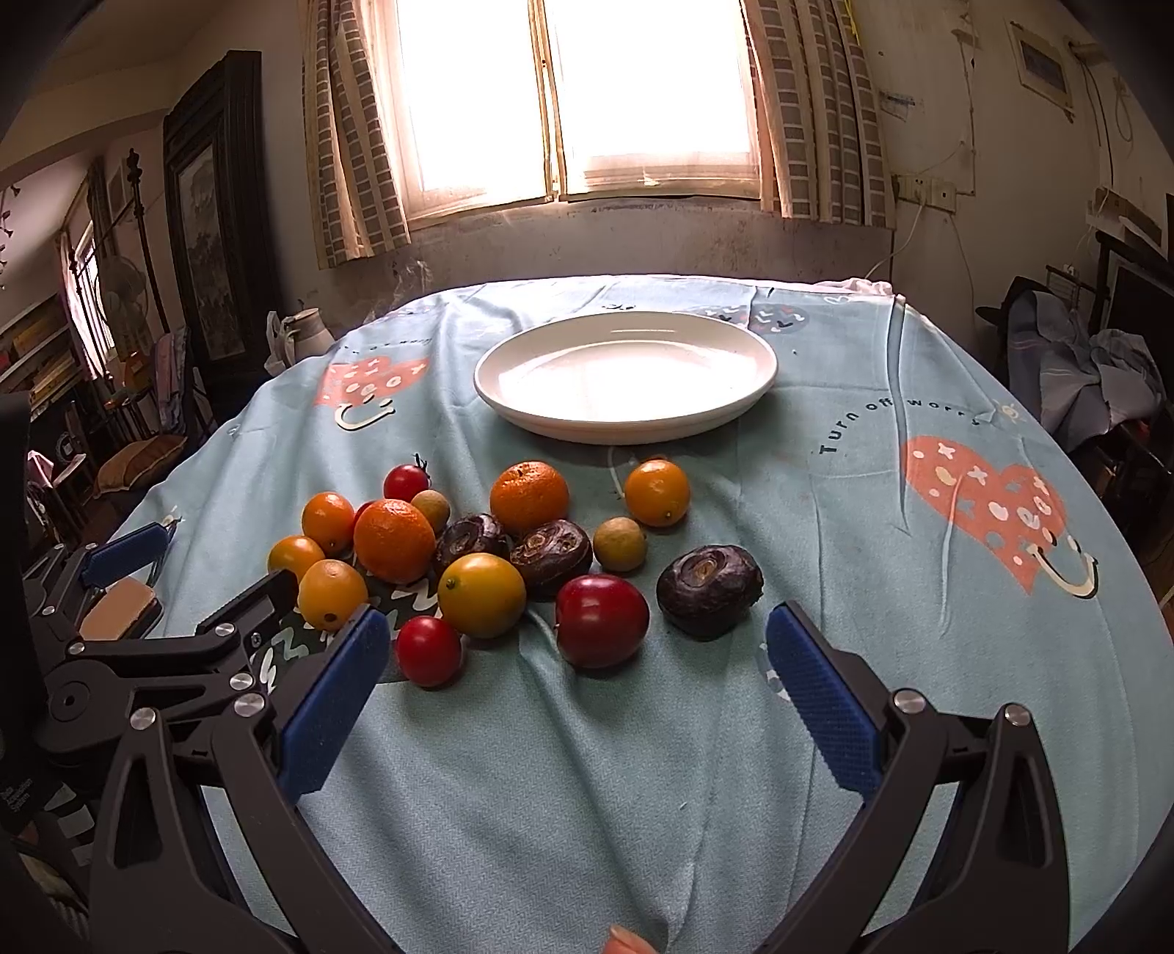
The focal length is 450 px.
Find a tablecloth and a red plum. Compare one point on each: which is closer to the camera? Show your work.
Tablecloth: at (881, 558), depth ≈ 19.2 cm
Red plum: at (602, 630), depth ≈ 16.6 cm
Comparison: 16.6 < 19.2
Closer: red plum
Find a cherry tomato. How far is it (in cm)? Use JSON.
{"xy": [428, 650], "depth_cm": 17.1}
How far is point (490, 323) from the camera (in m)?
0.558
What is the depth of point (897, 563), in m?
0.186
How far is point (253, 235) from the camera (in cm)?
113.2
